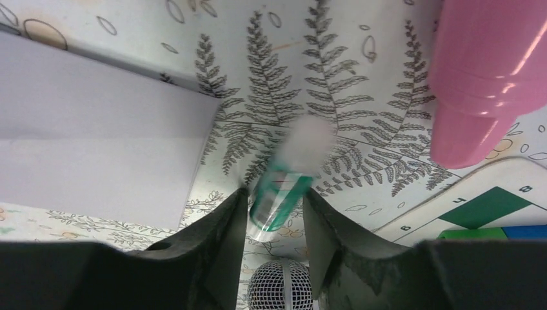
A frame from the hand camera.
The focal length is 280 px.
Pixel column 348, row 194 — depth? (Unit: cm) Somewhere near 15.2 centimeters.
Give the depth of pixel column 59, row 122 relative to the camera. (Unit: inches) It's roughly 4.3 inches from the lens.
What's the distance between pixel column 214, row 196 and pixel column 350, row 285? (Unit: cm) I'd say 10.4 centimeters.
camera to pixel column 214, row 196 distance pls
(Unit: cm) I'd estimate 15.1 centimeters.
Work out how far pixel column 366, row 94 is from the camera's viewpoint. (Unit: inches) About 4.1 inches from the camera.
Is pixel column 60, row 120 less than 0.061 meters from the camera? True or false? false
